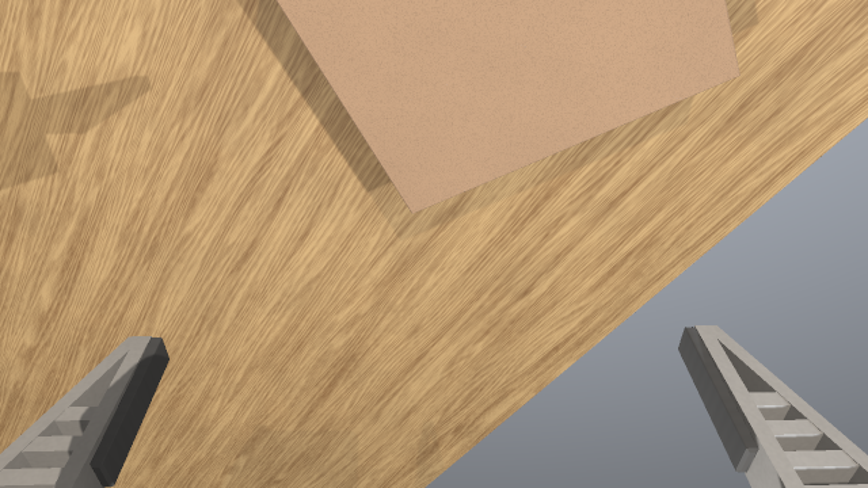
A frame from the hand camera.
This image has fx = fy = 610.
Query: If the hand keeps moving straight where it points, how far until the fingertips are level with the box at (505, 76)? A rough figure will do.
Result: 24 cm
Query: The spot at (629, 157), left of the hand or right of it?
Result: Right
Query: From fingertips to the spot at (821, 64), what's the distance? A rough figure will do.
Result: 40 cm
Query: how far ahead of the gripper tips is the spot at (4, 137) along its axis
A rough figure will do.
Result: 30 cm
Query: Is the box leftwards compared to the claw? Write 1 for yes and 0 for no.
Result: 0
Query: find the forward offset of the spot at (629, 157) from the fingertips along the gripper's pointing direction
A rough figure will do.
Result: 30 cm
